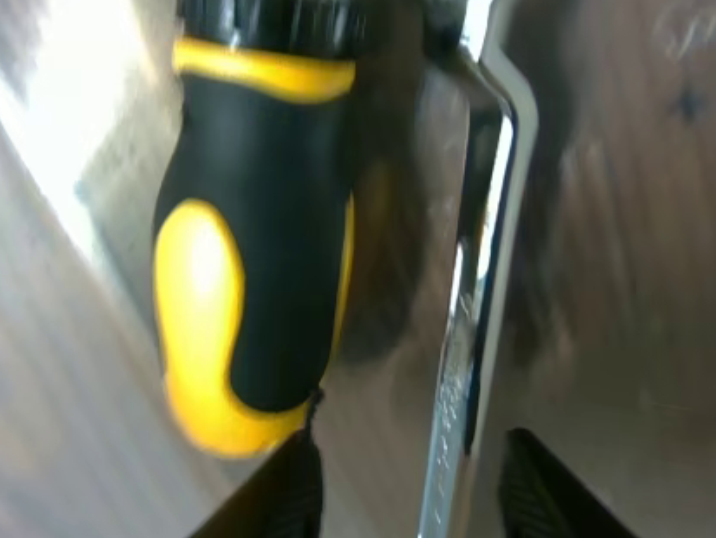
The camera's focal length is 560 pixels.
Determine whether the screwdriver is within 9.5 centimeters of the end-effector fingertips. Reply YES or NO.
YES

